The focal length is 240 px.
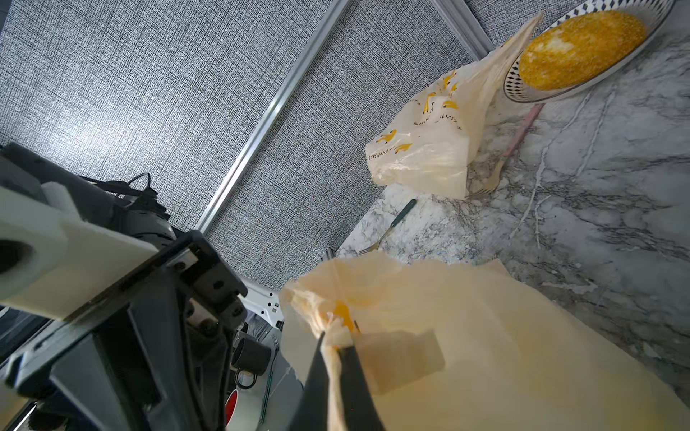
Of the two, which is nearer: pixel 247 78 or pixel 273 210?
pixel 247 78

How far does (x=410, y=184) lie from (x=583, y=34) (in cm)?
32.7

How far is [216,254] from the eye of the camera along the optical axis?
0.159 m

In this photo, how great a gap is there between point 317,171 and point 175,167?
0.409 metres

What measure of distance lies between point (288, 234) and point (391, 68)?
0.587m

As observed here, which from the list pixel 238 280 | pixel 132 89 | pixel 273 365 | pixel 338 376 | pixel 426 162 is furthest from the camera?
pixel 273 365

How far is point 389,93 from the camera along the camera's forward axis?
73.7 centimetres

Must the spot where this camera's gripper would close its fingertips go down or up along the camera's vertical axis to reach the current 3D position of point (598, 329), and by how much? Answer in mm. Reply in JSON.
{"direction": "down", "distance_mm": 64}

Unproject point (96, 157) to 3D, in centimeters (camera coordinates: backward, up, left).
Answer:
(-65.1, 13.0, 65.0)

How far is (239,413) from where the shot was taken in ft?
2.024

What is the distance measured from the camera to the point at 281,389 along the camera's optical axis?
64.1 cm

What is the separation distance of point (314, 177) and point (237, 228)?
300 mm

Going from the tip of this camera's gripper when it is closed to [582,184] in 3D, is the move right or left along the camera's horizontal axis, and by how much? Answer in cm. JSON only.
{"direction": "right", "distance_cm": 33.0}

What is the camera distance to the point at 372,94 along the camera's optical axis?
729 millimetres

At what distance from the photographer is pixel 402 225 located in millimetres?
596

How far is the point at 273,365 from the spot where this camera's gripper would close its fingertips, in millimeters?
787

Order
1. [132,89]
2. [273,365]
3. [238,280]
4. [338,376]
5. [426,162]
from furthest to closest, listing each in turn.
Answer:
1. [273,365]
2. [132,89]
3. [426,162]
4. [238,280]
5. [338,376]

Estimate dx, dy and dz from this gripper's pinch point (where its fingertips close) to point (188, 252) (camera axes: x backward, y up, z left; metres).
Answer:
(-0.049, 0.027, 0.089)

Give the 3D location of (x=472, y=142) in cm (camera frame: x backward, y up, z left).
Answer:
(-45.0, 11.6, -25.5)

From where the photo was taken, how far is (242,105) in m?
0.673

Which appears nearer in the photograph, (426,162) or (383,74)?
(426,162)

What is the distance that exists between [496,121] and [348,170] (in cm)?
41.6

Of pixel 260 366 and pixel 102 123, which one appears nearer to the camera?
pixel 102 123

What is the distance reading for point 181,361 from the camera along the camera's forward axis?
0.113m

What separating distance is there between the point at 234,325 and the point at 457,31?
2.900ft

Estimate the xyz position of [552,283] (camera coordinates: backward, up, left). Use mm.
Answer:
(-295, -85, -265)

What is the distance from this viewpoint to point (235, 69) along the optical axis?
2.104 feet
